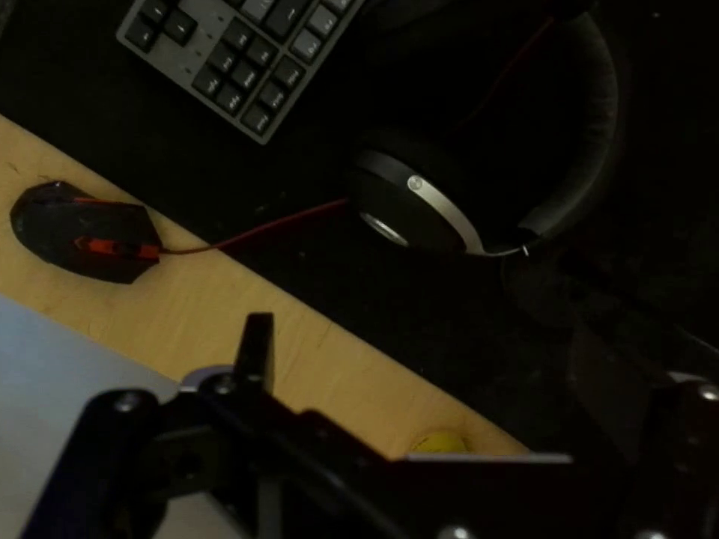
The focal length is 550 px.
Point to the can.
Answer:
[441, 442]

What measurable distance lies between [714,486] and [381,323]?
405 mm

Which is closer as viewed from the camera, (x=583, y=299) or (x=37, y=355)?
(x=583, y=299)

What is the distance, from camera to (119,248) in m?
0.419

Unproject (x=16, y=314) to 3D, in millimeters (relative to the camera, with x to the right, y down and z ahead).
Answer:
(-602, 80, 929)

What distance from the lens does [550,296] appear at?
0.477 metres

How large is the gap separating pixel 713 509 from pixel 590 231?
0.429m

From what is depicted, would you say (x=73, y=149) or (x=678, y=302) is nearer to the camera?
(x=73, y=149)

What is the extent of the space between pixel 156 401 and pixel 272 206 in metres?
0.350

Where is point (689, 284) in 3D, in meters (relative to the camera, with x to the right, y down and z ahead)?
(0.288, 0.013, 0.500)

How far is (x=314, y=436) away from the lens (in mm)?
91

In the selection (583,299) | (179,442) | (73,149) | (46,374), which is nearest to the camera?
(179,442)

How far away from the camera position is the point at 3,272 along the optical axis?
17.43 inches

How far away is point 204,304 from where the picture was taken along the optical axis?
1.535ft

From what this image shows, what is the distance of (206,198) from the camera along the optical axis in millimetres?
440

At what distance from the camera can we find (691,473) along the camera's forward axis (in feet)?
0.287

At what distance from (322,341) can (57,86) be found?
29.4cm

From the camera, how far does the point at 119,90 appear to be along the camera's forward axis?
40.9 centimetres
